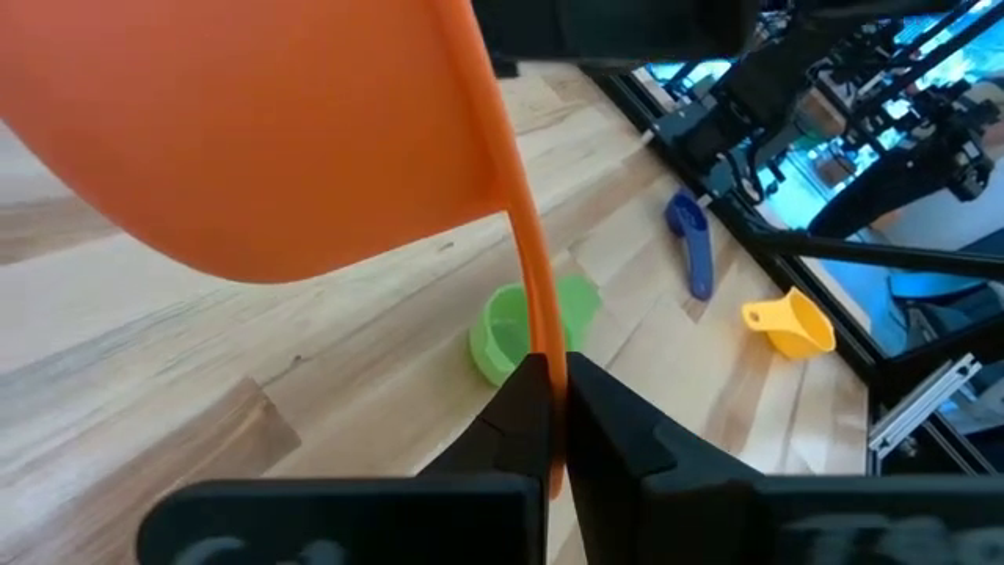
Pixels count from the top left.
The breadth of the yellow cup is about 8.3 centimeters.
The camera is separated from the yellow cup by 51.6 centimeters.
